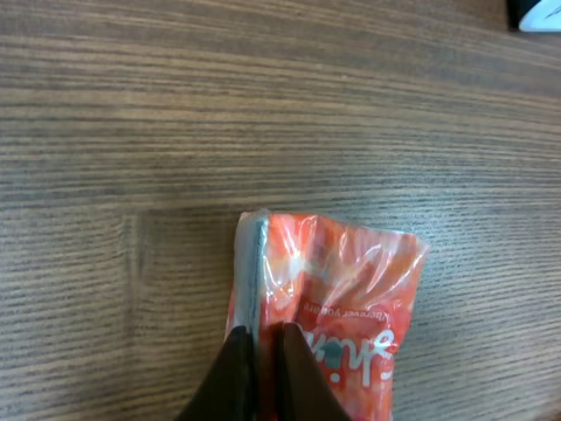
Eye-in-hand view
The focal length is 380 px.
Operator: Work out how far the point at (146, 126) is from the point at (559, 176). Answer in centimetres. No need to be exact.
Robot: 19 centimetres
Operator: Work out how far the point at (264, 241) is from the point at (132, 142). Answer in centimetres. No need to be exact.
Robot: 5 centimetres
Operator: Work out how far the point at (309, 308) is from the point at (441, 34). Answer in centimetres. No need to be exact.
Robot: 13 centimetres
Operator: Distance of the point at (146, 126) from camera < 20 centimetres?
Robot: Yes
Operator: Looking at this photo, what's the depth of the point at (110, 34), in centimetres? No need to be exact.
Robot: 10 centimetres
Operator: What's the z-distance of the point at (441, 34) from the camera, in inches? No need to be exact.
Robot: 6 inches
